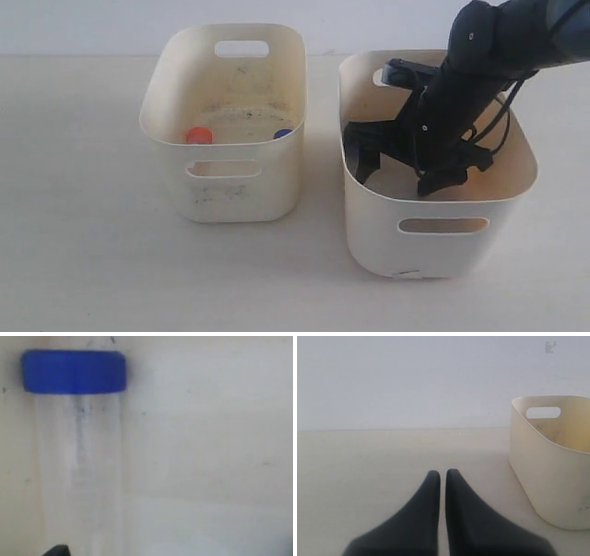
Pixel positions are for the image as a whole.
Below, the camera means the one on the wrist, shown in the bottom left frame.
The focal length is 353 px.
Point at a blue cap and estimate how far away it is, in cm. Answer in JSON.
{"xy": [74, 372], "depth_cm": 11.3}
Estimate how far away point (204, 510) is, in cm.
14.0
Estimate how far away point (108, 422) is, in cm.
13.9
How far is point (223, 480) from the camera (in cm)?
13.6
